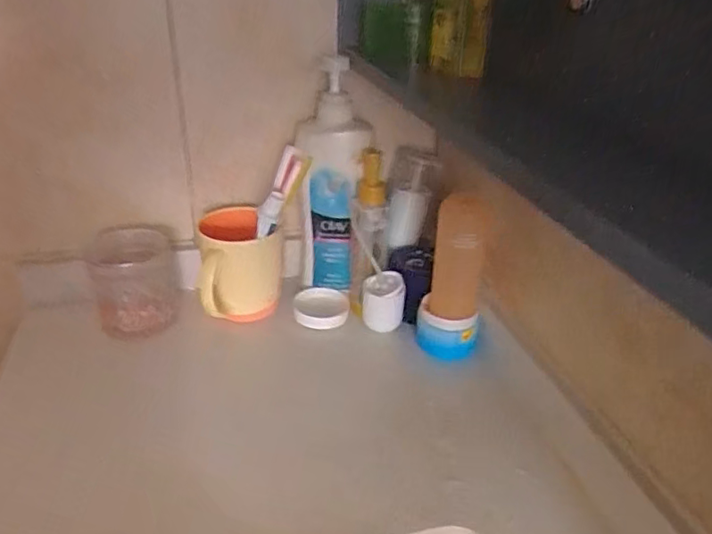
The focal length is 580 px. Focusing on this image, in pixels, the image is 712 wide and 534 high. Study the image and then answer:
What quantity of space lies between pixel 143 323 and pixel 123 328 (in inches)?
0.74

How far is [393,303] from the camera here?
578mm

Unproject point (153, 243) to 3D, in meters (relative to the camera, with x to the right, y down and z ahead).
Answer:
(-0.210, -0.025, 0.602)

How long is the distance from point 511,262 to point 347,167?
0.19m

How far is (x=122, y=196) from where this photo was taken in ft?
2.00

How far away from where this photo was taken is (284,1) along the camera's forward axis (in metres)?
0.59

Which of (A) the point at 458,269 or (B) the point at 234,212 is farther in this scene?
(B) the point at 234,212

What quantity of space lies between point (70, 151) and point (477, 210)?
40.5 centimetres

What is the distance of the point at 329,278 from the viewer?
653 millimetres

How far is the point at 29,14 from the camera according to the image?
52.3cm

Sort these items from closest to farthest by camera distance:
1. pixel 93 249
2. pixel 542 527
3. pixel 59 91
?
pixel 542 527
pixel 59 91
pixel 93 249

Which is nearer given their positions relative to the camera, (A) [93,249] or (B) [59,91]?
(B) [59,91]

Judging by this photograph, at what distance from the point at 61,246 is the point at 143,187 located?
0.356ft

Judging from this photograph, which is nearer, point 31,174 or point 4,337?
point 31,174

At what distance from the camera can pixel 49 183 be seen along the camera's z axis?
0.59m

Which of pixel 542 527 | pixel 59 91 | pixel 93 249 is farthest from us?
pixel 93 249

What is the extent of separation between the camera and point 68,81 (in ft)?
1.83

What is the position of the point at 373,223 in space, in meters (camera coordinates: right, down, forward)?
(0.018, -0.044, 0.586)

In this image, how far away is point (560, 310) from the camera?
53.1cm

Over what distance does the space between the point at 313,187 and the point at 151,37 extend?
214 mm

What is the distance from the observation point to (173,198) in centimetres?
63.8

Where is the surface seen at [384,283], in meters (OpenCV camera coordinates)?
(0.029, 0.017, 0.587)

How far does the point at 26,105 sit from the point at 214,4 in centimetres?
21.8
